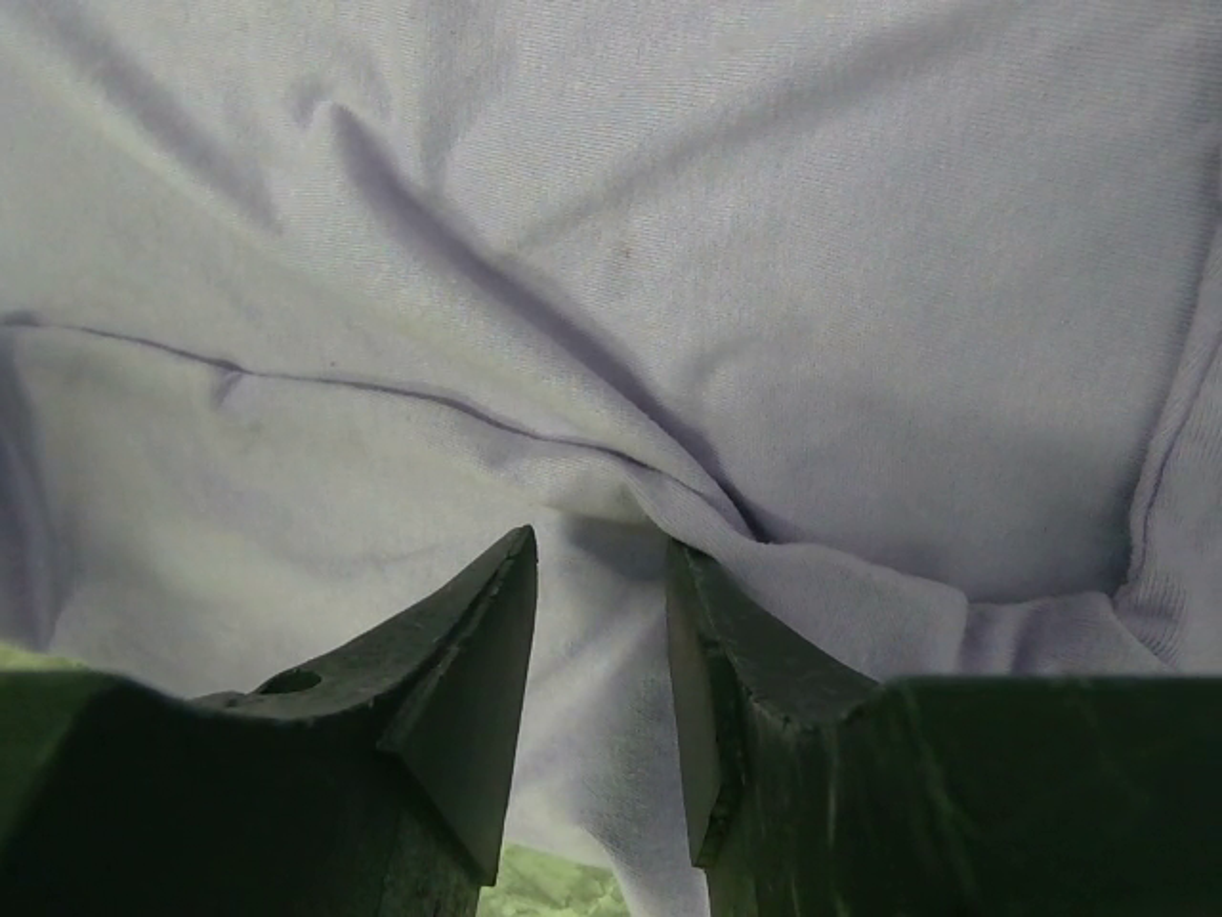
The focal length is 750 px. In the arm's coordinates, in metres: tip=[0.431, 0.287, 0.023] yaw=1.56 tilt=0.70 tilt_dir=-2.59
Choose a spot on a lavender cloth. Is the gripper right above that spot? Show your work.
Lavender cloth: pixel (829, 295)
Spot straight below the gripper: (615, 534)
Error right in the picture ≈ 0.039 m
Error up in the picture ≈ 0.050 m
Picture right, in the arm's axes = (cos(yaw), sin(yaw)) = (cos(1.56), sin(1.56)) = (0.011, 1.000)
Picture up, in the arm's axes = (-sin(yaw), cos(yaw)) = (-1.000, 0.011)
Move = error right * picture right + error up * picture up = 0.039 * (0.011, 1.000) + 0.050 * (-1.000, 0.011) = (-0.050, 0.040) m
Target = tip + move = (0.431, 0.287) + (-0.050, 0.040) = (0.381, 0.327) m
Length of the move = sqrt((-0.050)^2 + 0.040^2) = 0.064 m
Lined up (within 0.02 m)? 0.064 >= 0.02, so no
